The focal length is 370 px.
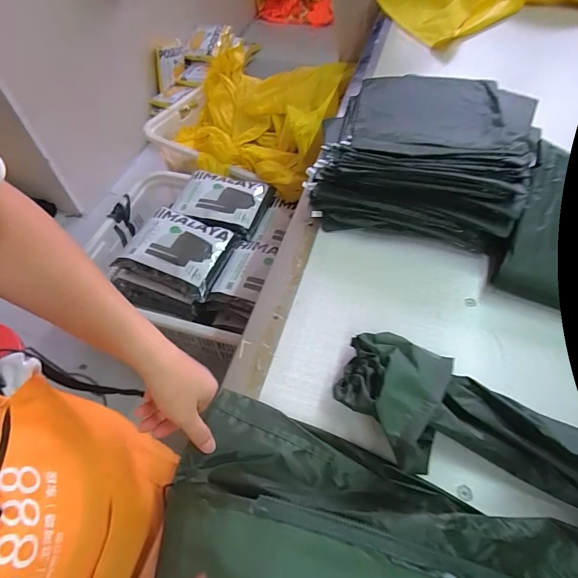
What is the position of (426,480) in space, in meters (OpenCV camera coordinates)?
(0.139, 0.194, 0.377)

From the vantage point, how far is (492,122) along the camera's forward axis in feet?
2.25

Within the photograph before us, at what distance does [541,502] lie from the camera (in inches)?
14.72

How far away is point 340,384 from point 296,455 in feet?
0.29

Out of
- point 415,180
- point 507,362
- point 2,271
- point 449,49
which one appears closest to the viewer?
point 2,271

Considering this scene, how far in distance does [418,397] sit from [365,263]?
0.24m

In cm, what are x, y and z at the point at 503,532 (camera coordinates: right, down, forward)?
(19.1, 21.6, 33.1)

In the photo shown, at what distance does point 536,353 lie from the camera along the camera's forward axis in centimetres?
46.2

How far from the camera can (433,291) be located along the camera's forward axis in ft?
1.72

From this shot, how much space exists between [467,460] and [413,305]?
19.8cm

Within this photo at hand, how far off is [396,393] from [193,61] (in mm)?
2322

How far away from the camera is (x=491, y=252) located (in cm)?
54.4

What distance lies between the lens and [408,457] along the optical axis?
1.124 feet

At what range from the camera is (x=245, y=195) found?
119.3cm

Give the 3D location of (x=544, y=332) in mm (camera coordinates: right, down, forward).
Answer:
(327, 55, 476)

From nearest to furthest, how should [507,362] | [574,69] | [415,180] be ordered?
1. [507,362]
2. [415,180]
3. [574,69]

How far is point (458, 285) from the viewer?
0.53 meters

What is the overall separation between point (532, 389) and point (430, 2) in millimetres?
1269

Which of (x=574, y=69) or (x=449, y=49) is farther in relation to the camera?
(x=574, y=69)

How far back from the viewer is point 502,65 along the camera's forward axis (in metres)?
1.08

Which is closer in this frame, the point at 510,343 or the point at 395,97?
the point at 510,343

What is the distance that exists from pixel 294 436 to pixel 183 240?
78.3cm

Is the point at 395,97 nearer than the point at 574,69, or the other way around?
the point at 395,97
